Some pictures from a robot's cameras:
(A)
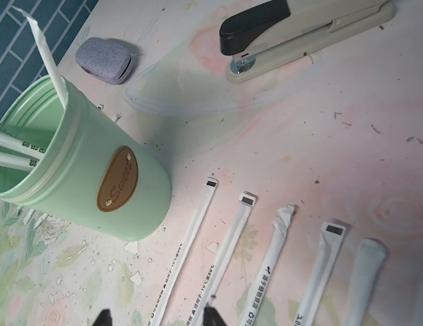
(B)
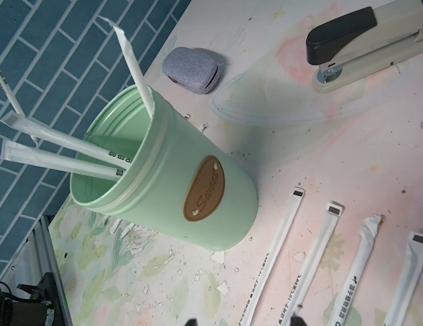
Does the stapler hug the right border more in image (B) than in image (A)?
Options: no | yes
yes
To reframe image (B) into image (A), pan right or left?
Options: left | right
right
